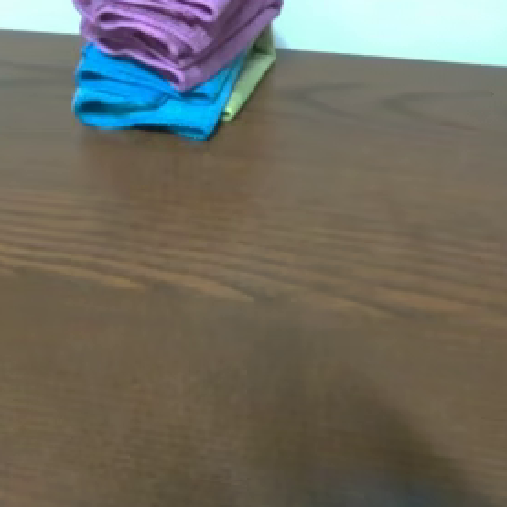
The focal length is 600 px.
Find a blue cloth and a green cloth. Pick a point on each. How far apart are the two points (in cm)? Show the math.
Blue cloth: pixel (127, 99), depth ≈ 45.2 cm
Green cloth: pixel (237, 103), depth ≈ 49.2 cm
Offset across the image ≈ 8.3 cm
Depth offset = 49.2 − 45.2 = 4.0 cm
Distance = √(offset across the image² + depth offset²) = √(8.3² + 4.0²) = 9.2 cm
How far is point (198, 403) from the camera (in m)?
0.28
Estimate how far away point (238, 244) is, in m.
0.37
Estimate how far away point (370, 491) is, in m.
0.25
